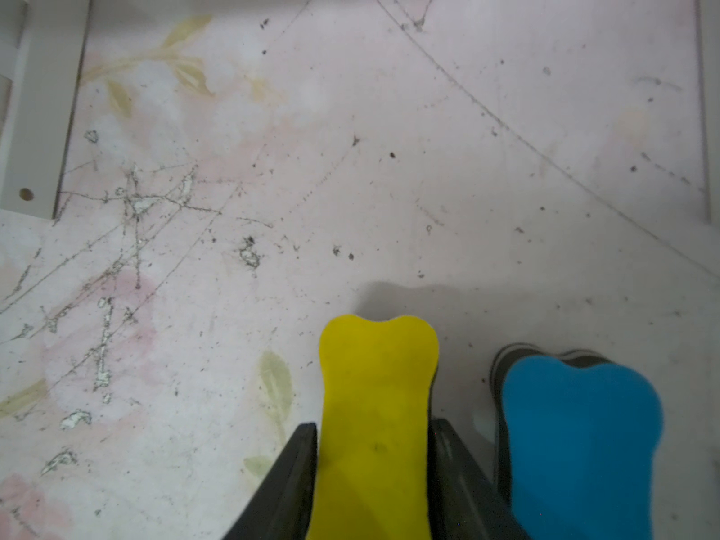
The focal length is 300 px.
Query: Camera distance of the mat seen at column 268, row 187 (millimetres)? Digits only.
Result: 132
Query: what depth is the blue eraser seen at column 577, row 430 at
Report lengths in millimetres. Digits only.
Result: 80
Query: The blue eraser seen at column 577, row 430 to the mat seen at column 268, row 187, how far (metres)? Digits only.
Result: 0.133
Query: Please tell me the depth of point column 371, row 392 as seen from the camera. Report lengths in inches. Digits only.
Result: 3.5
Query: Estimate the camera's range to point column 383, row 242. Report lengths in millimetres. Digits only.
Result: 117
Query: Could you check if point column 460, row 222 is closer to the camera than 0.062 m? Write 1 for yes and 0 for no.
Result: 0
